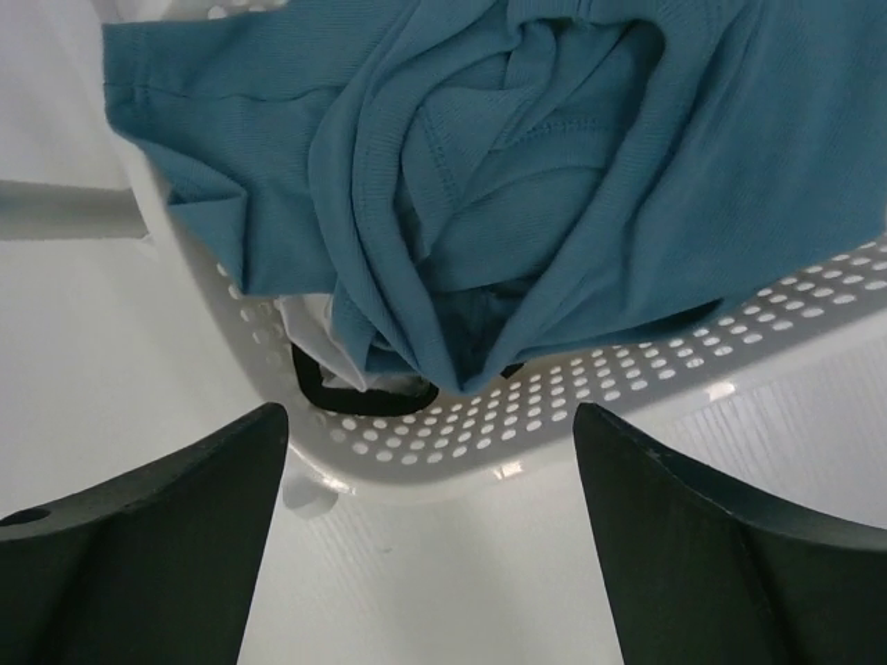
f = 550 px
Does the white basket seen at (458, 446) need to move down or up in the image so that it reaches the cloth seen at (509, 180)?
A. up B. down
A. up
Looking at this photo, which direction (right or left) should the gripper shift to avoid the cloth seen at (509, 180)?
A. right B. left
B. left
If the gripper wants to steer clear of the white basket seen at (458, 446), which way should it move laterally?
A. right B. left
B. left
